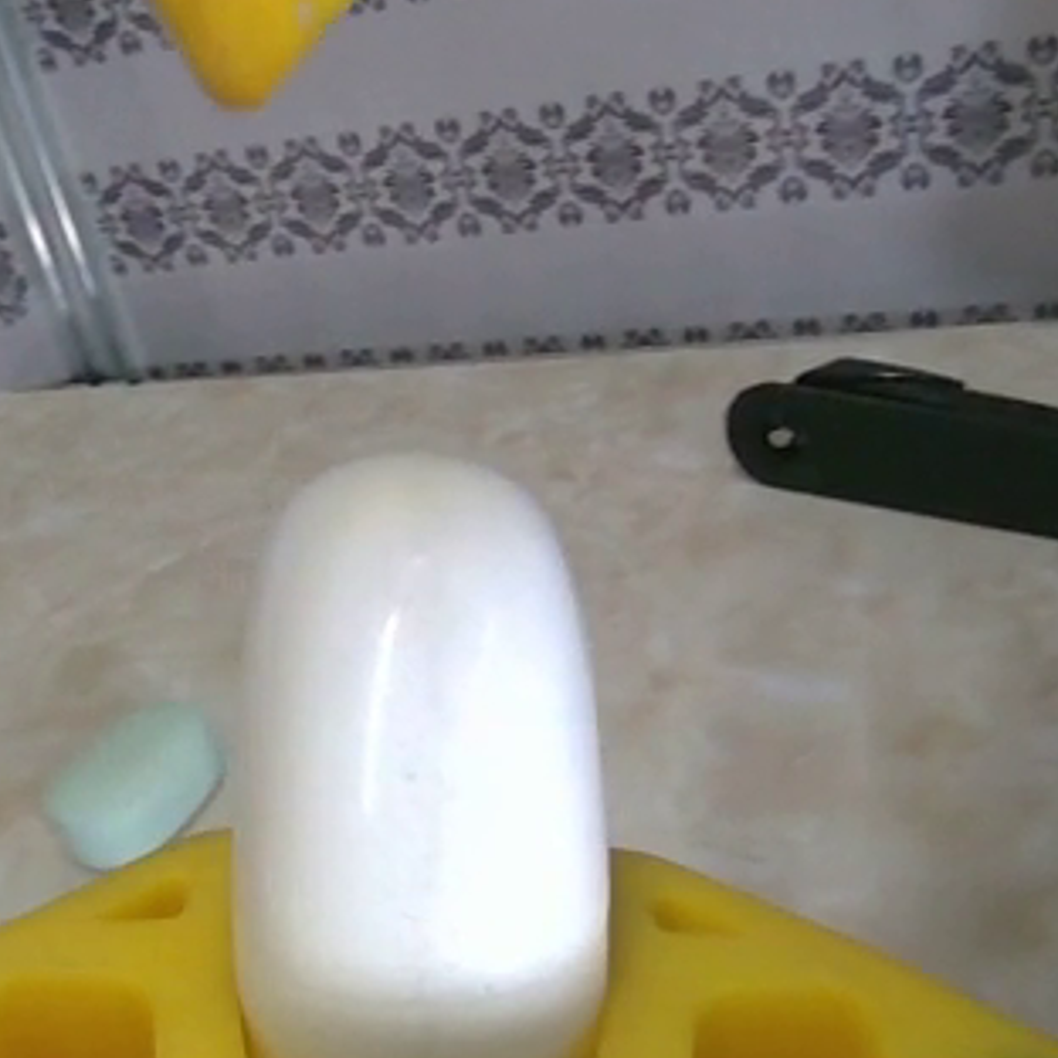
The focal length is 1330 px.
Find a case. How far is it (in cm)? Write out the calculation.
Position in the image: (425, 805)
Opposite edges: (235, 849), (605, 849)
Span in pixels = 605 − 235 = 370 px
Physical span ≈ 2.0 cm
Distance = focal length × physical span ÷ span in pixels = 1330 × 2.0 ÷ 370 = 7.2 cm
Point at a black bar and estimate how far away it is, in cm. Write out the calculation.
Position in the image: (944, 456)
Opposite edges: (937, 515), (962, 382)
Span in pixels = √((962 − 937)² + (515 − 382)²) = 135 px
Physical span ≈ 5.1 cm
Distance = focal length × physical span ÷ span in pixels = 1330 × 5.1 ÷ 135 = 50.2 cm
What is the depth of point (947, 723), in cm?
39.3
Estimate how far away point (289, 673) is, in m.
0.07
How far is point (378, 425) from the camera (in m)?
0.66
